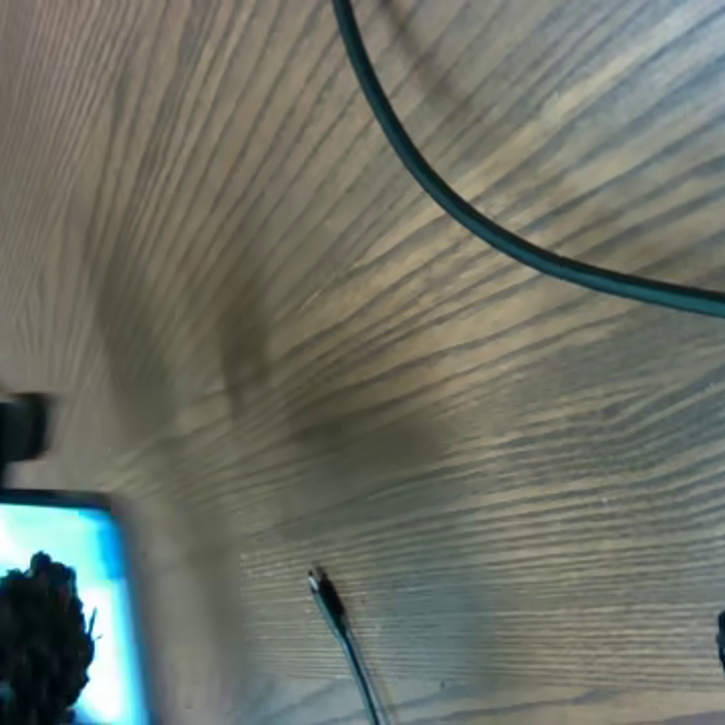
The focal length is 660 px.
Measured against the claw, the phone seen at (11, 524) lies left.
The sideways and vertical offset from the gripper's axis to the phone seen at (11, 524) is 0.110 metres left and 0.040 metres down.
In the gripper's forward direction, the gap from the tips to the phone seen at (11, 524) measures 0.065 metres.
